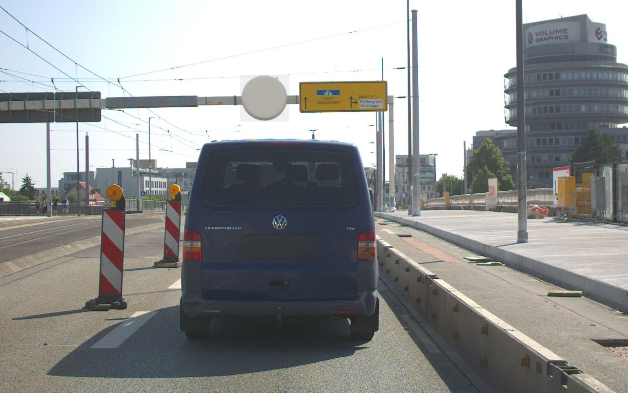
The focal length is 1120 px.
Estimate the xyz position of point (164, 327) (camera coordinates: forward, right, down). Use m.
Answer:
(11.94, -1.57, 1.43)

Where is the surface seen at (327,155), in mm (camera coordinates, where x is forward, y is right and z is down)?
(9931, 139, -325)

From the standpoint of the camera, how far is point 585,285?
673 inches

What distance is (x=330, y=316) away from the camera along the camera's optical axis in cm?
976

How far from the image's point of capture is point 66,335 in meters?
11.2

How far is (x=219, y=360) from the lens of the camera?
9.73 m

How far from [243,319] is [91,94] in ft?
223

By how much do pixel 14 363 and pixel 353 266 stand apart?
3.00 meters

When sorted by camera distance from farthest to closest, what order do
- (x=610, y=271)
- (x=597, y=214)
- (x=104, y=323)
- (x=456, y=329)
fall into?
(x=597, y=214) → (x=610, y=271) → (x=104, y=323) → (x=456, y=329)

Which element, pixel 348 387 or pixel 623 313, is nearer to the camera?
pixel 348 387

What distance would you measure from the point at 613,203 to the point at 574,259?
1508 centimetres

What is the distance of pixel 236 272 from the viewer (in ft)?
32.2

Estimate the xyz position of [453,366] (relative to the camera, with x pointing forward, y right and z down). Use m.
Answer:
(9.49, 1.20, 1.46)

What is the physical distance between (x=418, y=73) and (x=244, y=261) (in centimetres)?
4799

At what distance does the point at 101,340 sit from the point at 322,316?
95.2 inches

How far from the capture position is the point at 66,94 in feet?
248

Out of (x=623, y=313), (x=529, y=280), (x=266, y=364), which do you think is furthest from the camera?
(x=529, y=280)

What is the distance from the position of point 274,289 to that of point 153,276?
866 centimetres

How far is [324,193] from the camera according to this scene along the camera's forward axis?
9997 mm

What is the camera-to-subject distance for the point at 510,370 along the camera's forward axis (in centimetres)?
768

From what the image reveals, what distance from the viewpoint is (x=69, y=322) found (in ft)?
40.0

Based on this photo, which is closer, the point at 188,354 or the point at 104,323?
the point at 188,354
